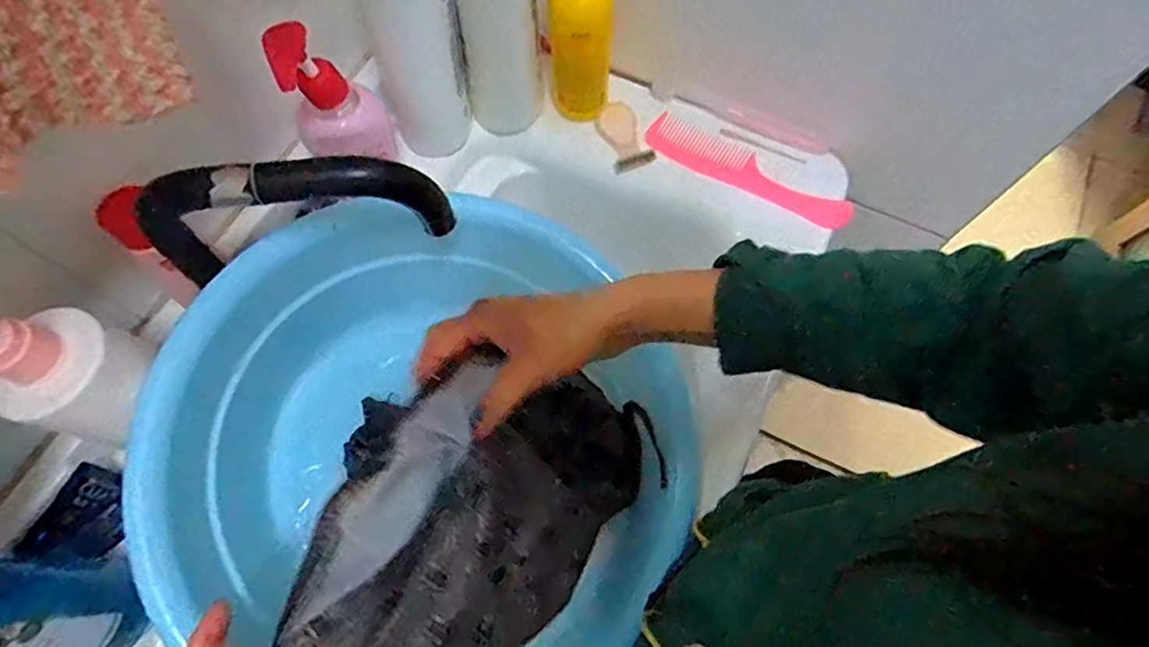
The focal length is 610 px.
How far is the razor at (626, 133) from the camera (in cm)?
60.8
